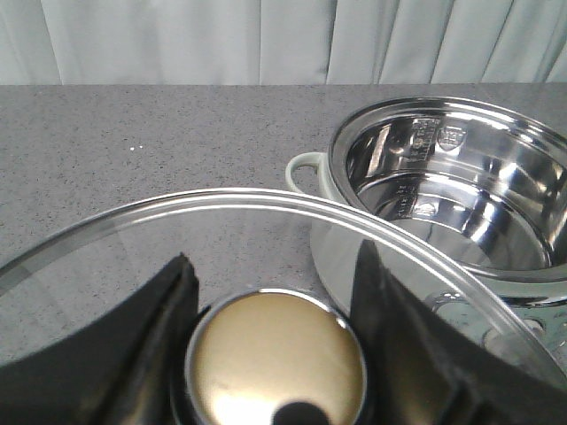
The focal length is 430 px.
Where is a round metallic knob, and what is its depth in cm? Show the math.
Pixel: (275, 356)
Edge pixels: (187, 357), (362, 357)
Span in the image = 362 - 187 = 175 px
Real span ≈ 3.9 cm
Distance from the camera = focal length * real span / span in the image = 430 * 3.9 / 175 = 9.6 cm
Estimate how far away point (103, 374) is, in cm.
6.8
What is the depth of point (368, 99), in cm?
72.0
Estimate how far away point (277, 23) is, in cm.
67.2
